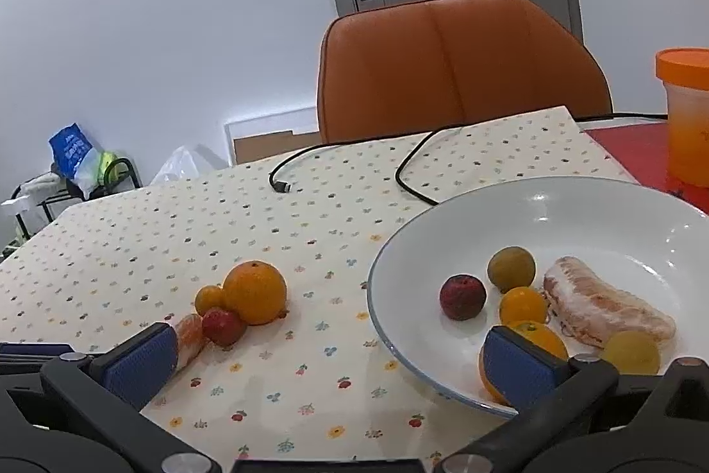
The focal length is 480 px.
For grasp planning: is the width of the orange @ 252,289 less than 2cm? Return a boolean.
False
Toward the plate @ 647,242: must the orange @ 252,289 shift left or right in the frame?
right
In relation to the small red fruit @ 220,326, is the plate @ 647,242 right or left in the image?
right
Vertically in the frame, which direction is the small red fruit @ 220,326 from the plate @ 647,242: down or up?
down
